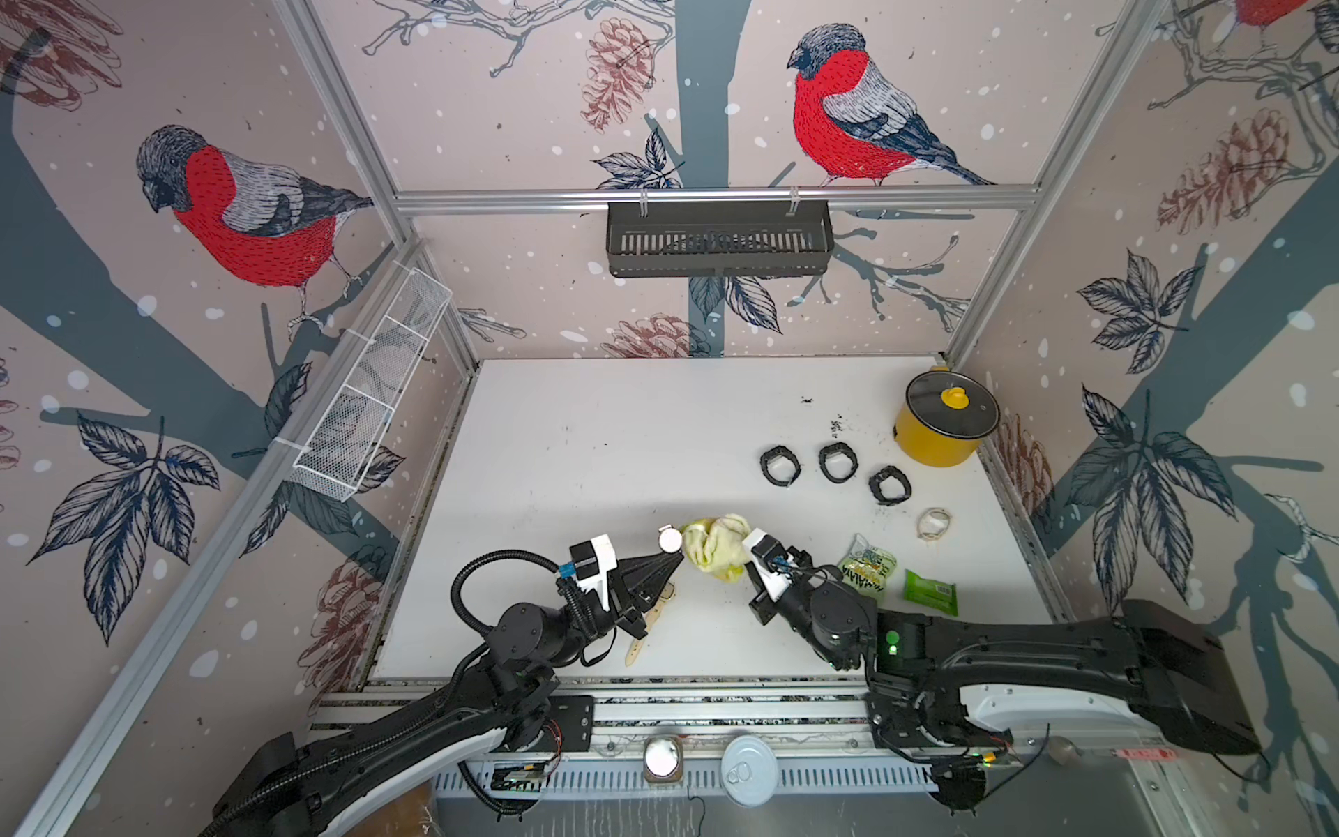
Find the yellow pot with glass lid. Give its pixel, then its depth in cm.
(943, 416), 98.3 cm
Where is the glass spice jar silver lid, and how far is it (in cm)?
(662, 752), 63.7 cm
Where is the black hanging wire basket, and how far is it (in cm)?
(705, 238), 107.9 cm
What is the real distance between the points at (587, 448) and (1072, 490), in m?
0.901
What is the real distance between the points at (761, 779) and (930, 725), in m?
0.235
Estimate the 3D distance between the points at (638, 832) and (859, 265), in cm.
105.3
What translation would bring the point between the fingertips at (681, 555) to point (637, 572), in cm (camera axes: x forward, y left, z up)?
-2.5, 5.5, -1.4
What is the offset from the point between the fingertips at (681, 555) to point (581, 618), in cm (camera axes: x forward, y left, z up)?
-3.6, 12.1, -6.5
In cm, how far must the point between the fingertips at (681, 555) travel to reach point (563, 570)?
15.5
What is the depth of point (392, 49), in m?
0.781
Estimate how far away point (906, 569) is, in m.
0.898
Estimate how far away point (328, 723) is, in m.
0.768
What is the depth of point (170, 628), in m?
0.505
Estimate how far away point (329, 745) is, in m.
0.486
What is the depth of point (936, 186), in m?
0.946
